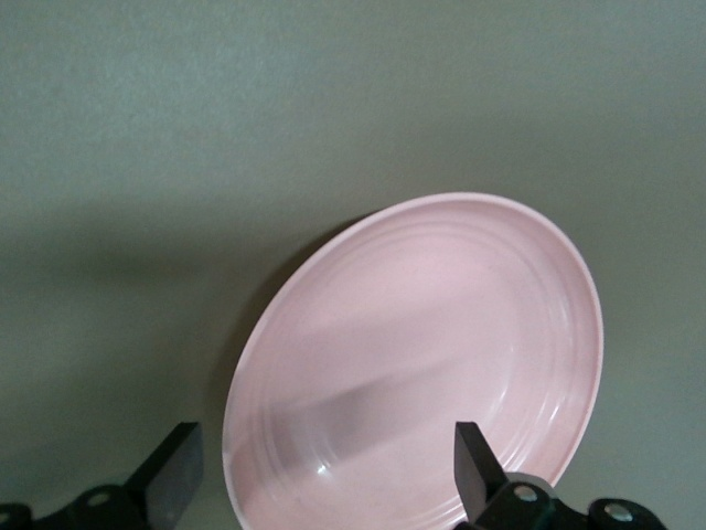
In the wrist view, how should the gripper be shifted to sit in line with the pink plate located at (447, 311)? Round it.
2 inches to the right; 1 inch up
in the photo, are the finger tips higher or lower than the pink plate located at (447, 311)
lower
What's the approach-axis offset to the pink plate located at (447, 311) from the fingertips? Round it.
2 inches
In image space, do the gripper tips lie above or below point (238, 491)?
above
